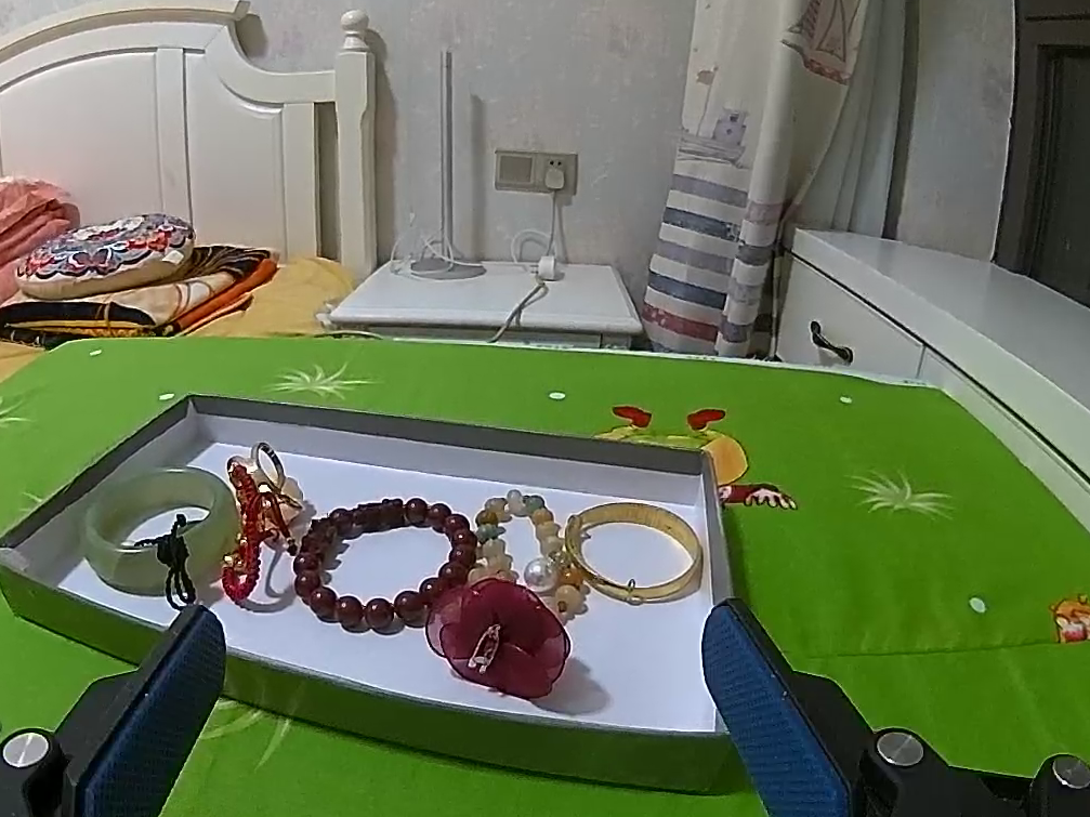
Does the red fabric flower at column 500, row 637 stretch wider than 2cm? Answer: yep
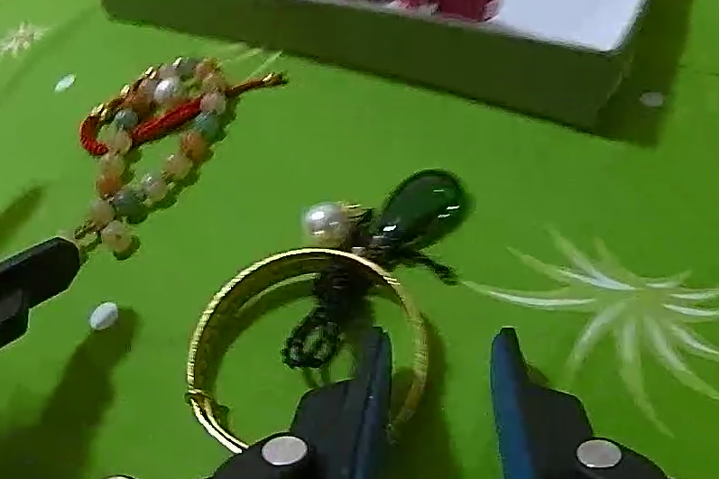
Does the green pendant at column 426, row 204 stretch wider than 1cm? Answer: yep
